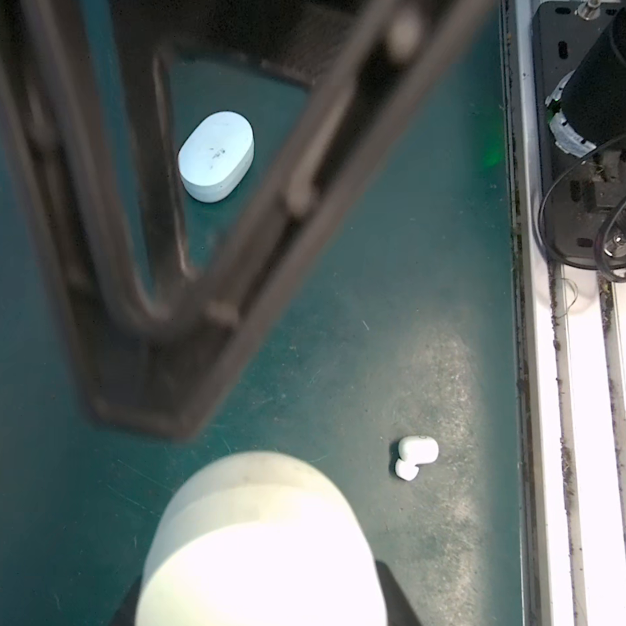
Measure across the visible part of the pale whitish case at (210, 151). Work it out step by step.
True span ≈ 4.6 cm
Edge pixels: (189, 135), (243, 176)
Span in pixels = √((243 − 189)² + (176 − 135)²) = 68 px
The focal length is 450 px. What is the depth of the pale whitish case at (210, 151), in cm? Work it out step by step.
Depth = focal length × true span / span in pixels = 450 × 4.6 / 68 = 30.4 cm
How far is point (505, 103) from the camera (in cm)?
32.8
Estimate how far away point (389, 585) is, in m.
0.083
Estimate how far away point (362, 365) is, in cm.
27.8
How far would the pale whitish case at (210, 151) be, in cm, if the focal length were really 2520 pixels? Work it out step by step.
Depth = focal length × true span / span in pixels = 2520 × 4.6 / 68 = 170.5 cm
